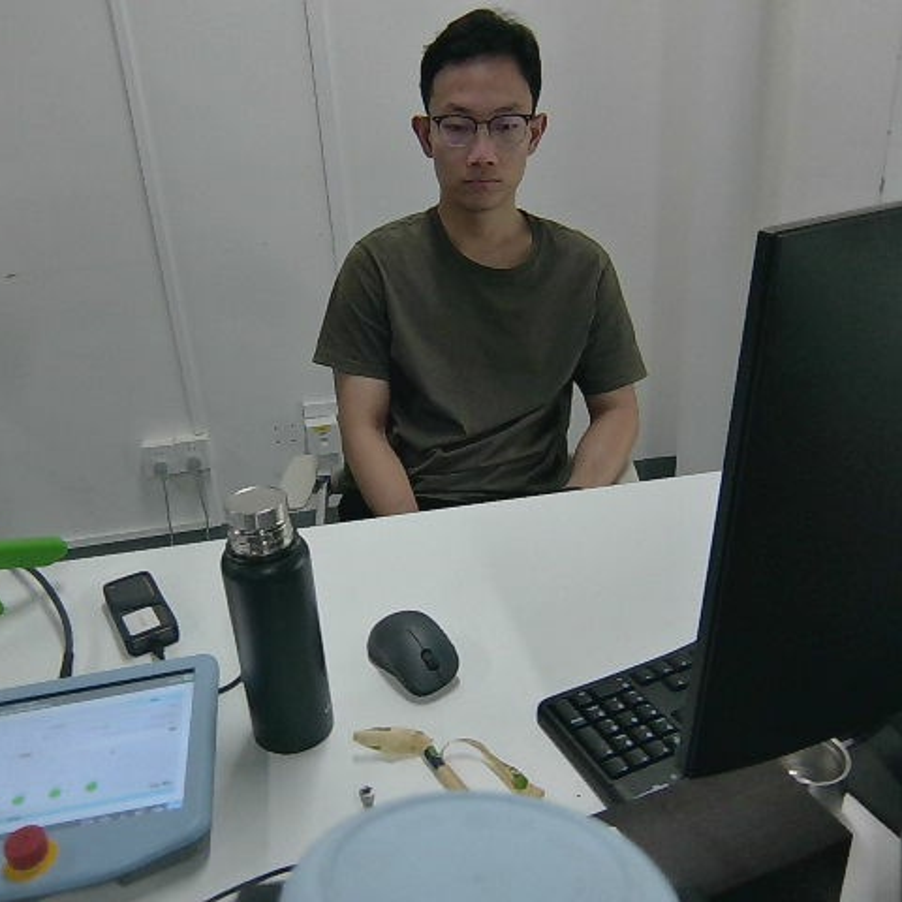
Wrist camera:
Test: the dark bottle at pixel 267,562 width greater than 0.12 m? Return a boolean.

false

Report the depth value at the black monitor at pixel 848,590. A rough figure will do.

0.46 m

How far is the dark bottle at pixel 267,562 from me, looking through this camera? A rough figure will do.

0.66 m

